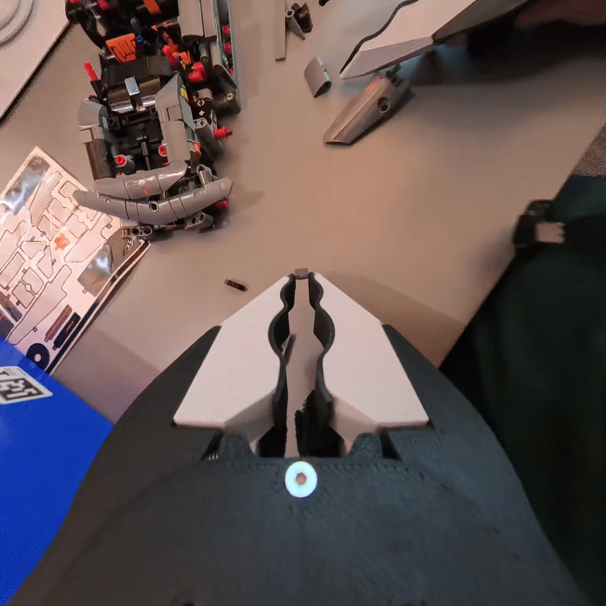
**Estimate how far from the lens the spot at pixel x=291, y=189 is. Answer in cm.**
19 centimeters

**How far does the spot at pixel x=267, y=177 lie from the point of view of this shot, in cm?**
19 centimeters

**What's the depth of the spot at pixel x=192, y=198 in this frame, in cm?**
17 centimeters

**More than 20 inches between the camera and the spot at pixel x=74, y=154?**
No

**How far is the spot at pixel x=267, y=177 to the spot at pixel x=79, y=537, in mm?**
204 millimeters

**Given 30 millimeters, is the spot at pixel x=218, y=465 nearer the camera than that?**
No

